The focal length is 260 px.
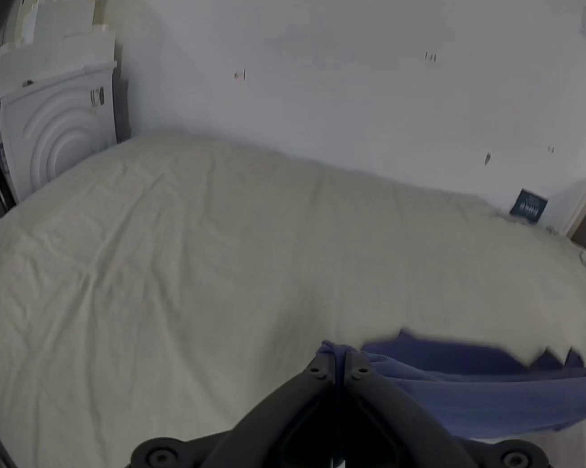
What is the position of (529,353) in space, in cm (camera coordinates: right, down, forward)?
(40.8, 21.6, 28.0)

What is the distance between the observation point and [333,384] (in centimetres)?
8.2

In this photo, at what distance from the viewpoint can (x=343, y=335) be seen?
32.4 centimetres

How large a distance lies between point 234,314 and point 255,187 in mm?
380

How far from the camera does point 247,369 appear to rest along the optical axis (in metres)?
0.277

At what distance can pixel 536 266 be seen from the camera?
48.6 cm

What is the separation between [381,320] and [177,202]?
485mm

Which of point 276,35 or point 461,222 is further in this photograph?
point 276,35

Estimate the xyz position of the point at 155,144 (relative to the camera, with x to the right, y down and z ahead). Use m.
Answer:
(-0.528, -0.332, 0.850)

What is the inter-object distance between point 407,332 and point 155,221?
50.6 cm

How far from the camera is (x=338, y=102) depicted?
0.809 meters

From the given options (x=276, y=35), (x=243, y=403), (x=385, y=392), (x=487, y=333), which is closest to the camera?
(x=385, y=392)

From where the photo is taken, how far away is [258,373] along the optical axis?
0.901 ft

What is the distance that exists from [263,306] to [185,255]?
0.168m

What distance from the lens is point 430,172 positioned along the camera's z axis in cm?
84.8

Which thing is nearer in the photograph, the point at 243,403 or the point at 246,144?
the point at 243,403

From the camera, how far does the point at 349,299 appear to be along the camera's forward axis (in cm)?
37.7

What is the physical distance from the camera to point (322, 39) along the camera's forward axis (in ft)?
2.291

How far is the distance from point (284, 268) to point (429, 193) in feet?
2.063

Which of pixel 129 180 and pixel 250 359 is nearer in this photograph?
pixel 250 359

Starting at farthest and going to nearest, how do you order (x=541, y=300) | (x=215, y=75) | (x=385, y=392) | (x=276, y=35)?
(x=215, y=75)
(x=276, y=35)
(x=541, y=300)
(x=385, y=392)

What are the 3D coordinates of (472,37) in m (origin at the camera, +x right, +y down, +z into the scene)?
(0.553, -0.681, 0.531)

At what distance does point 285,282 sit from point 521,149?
1005 mm
